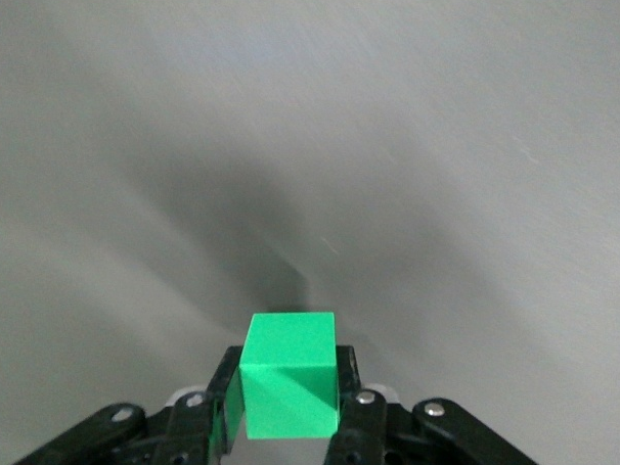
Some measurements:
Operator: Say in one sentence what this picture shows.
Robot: A green block is gripped between two black fingers in front of a plain grey surface.
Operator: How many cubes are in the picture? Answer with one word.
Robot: One
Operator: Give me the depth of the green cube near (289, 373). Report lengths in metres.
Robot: Around 0.140 m.
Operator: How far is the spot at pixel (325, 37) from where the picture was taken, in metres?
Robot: Looks like 0.147 m.
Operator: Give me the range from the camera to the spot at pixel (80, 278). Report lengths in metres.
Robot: That's 0.193 m.
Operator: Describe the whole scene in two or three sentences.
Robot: A black gripper at the bottom of the view holds a bright green cube between its two fingers. Behind it is a plain grey surface with soft, blurry shadows and a few faint scratches. Nothing else is in view.
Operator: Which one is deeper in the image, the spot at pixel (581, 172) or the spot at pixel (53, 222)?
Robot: The spot at pixel (53, 222) lies farther out.
